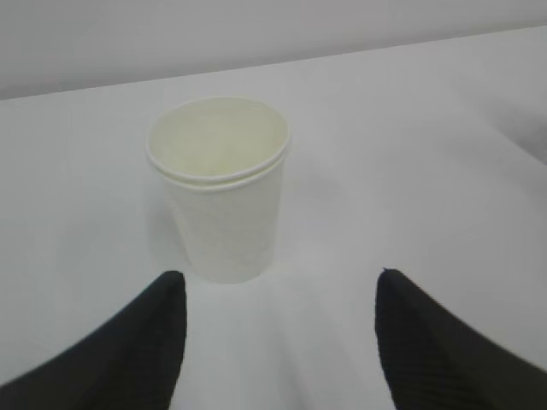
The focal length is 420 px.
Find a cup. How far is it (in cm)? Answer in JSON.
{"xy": [217, 149], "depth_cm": 23.9}
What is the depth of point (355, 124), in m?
0.370
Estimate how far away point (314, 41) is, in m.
0.487
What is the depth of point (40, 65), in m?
0.414
